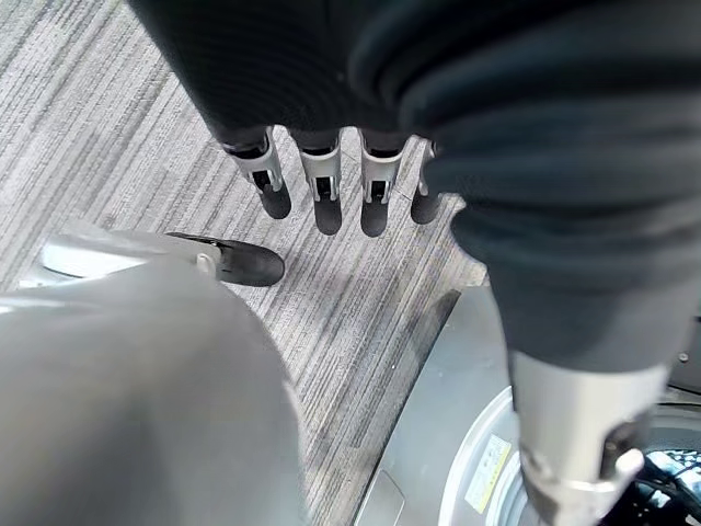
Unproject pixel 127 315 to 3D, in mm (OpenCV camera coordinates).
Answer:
(-93, 13, 139)

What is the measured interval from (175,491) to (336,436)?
0.512 metres

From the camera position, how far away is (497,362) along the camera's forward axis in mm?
475

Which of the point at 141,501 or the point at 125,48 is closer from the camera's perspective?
the point at 141,501

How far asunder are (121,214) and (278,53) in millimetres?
564

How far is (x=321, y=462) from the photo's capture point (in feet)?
1.874

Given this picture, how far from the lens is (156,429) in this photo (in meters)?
0.112

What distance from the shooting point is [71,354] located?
0.112 m

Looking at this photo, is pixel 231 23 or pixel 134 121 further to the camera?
pixel 134 121

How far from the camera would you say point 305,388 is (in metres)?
0.566

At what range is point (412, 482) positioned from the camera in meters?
0.502

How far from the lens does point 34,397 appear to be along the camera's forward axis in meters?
0.097

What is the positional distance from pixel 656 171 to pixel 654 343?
0.031m

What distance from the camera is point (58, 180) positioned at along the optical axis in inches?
19.79

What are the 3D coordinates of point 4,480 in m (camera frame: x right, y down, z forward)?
(-0.086, 0.048, 0.082)

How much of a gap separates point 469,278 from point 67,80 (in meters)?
0.713

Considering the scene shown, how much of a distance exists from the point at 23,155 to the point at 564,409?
2.322ft

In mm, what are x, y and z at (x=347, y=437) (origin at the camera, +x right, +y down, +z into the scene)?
(-17, 262, 585)

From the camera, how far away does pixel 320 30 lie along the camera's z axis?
6.5cm

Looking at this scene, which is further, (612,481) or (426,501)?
(426,501)

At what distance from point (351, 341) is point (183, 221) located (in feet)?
1.070

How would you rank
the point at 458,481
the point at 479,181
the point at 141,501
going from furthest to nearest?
1. the point at 458,481
2. the point at 141,501
3. the point at 479,181

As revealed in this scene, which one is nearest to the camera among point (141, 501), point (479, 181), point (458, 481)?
point (479, 181)
